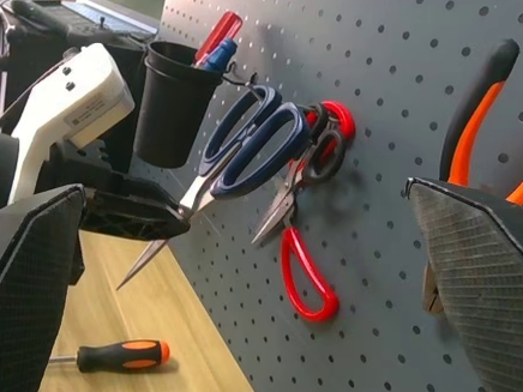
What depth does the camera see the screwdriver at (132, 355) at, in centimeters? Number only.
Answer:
42.8
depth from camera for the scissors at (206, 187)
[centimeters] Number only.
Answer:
31.2
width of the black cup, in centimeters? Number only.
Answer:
6.5
